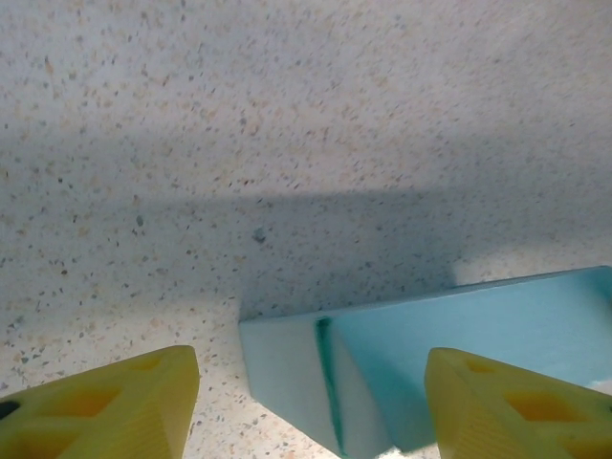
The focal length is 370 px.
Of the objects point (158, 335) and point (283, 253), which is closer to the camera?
point (158, 335)

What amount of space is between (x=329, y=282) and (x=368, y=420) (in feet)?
0.419

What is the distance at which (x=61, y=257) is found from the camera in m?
0.175

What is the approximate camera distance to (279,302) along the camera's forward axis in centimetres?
21.0

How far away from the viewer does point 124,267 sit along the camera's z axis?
0.606 ft

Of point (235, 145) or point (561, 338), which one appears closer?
point (561, 338)

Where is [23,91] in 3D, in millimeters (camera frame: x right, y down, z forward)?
(-142, -69, 185)

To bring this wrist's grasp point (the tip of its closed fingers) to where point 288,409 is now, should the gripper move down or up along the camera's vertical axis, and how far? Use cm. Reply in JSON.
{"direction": "down", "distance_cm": 3.7}

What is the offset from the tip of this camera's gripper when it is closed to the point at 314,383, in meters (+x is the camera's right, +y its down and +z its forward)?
(0.001, 0.016, 0.026)

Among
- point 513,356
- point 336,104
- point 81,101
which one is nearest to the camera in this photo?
point 513,356

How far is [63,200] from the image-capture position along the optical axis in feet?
0.593

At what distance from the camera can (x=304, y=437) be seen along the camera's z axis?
0.199 meters

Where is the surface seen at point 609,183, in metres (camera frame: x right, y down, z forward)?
(0.300, -0.045, 0.364)

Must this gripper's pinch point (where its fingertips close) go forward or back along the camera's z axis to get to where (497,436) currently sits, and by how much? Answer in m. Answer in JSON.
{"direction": "back", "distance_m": 0.033}

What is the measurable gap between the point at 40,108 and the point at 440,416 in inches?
8.63

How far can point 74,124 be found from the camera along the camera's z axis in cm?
19.0

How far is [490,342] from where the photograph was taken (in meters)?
0.121

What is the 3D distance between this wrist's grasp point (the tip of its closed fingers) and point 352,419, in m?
0.026

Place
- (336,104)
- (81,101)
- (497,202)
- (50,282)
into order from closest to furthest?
(50,282), (81,101), (336,104), (497,202)

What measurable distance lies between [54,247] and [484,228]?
0.279 meters

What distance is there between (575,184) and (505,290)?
27.6 centimetres

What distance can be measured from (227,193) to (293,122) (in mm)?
67

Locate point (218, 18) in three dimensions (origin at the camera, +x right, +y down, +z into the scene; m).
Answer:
(-0.056, -0.135, 0.237)

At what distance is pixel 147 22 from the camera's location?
0.218 metres

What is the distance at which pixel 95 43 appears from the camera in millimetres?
203

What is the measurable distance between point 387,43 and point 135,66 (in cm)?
18.7

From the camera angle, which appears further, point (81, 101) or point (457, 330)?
point (81, 101)
